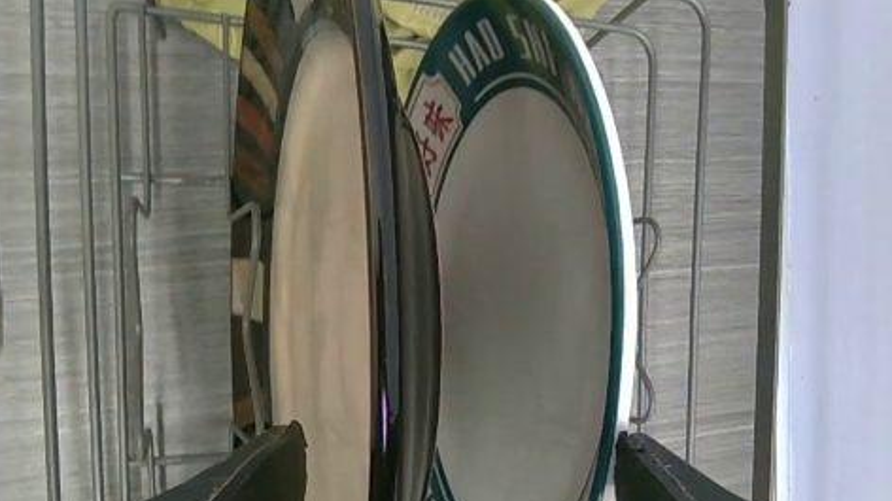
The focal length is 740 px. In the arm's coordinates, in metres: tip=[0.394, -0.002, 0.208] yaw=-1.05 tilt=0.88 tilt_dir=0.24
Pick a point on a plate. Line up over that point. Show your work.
Plate: at (509, 110)
Spot straight below the gripper: (326, 383)
Offset right in the image ≈ 0.032 m
Offset up in the image ≈ 0.086 m
Image right, in the arm's axes = (cos(yaw), sin(yaw)) = (cos(-1.05), sin(-1.05)) = (0.498, -0.867)
Image up, in the arm's axes = (-sin(yaw), cos(yaw)) = (0.867, 0.498)
Move = offset right * image right + offset up * image up = 0.032 * (0.498, -0.867) + 0.086 * (0.867, 0.498) = (0.090, 0.015) m
New position = tip + move = (0.394, -0.002) + (0.090, 0.015) = (0.484, 0.013) m
Length of the move = sqrt(0.090^2 + 0.015^2) = 0.091 m
Already lined up (within 0.02 m)? 0.091 >= 0.02, so no
